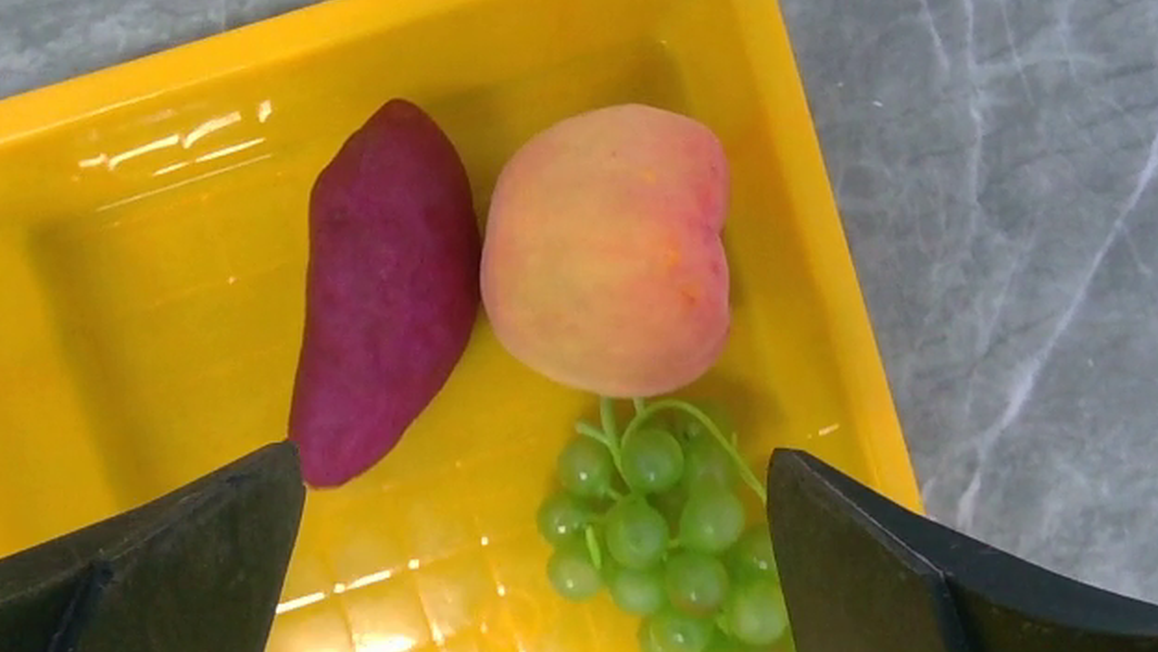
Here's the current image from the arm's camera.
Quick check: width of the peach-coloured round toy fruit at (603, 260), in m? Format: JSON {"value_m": 0.062}
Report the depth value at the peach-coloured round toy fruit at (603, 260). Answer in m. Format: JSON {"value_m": 0.195}
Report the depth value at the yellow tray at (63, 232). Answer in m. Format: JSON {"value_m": 0.256}
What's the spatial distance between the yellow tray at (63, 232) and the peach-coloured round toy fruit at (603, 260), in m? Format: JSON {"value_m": 0.182}
